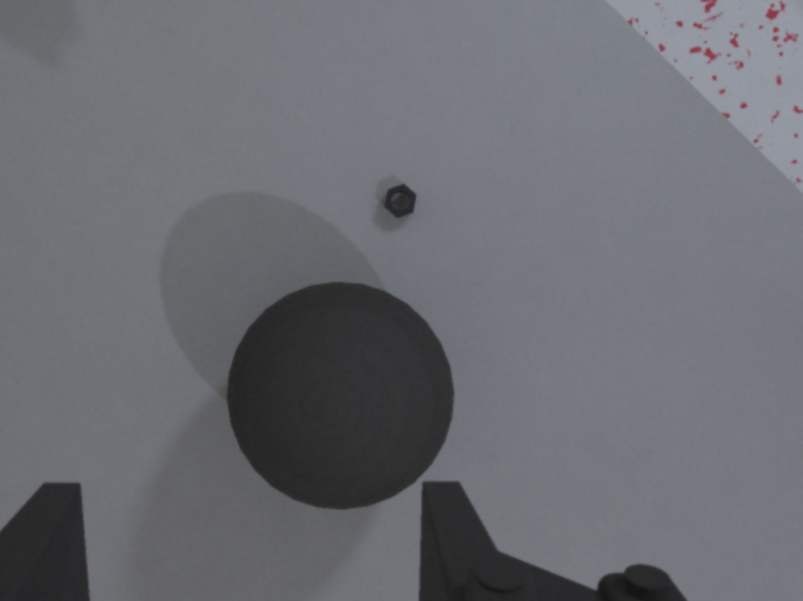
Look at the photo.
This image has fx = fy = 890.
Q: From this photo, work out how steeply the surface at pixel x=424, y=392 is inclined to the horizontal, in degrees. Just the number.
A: 49
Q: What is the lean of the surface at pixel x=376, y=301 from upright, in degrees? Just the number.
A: 24
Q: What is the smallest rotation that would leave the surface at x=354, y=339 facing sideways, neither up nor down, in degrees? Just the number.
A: 53
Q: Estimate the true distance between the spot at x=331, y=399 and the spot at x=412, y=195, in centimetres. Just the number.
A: 8.8
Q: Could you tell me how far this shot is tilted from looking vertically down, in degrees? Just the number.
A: 1
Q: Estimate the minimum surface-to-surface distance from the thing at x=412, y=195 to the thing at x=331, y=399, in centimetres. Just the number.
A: 3.1
